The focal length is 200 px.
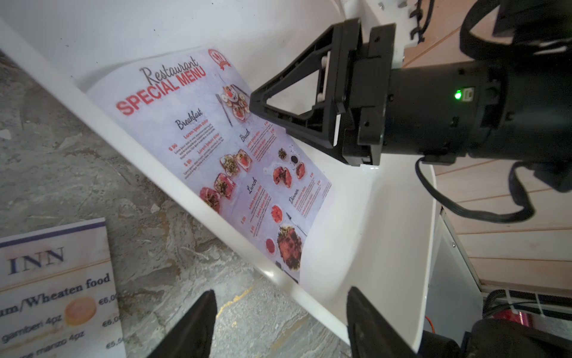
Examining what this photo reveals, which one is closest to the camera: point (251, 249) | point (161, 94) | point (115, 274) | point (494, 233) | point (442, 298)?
point (251, 249)

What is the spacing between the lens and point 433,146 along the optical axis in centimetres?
13.1

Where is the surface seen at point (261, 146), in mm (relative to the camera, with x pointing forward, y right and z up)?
(206, -20, 35)

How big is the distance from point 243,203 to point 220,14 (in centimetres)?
18.1

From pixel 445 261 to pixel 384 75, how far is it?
42.5 centimetres

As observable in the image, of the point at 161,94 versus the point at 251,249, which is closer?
the point at 251,249

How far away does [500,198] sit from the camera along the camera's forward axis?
1.191ft

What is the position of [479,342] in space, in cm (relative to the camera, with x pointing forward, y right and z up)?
(18.7, 18.6, -13.9)

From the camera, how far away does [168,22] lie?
0.171 meters

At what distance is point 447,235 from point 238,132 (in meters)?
0.466

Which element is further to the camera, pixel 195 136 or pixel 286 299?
pixel 286 299

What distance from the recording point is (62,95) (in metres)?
0.078

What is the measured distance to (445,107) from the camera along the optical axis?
120mm

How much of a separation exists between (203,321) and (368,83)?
0.139 metres

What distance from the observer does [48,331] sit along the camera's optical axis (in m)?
0.109

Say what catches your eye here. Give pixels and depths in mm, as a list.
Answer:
- lilac SPECIAL MENU sheet (216,161): 176 mm
- large white tray (155,161): 91 mm

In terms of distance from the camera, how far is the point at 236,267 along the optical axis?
0.171 meters

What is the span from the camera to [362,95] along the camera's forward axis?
0.119m
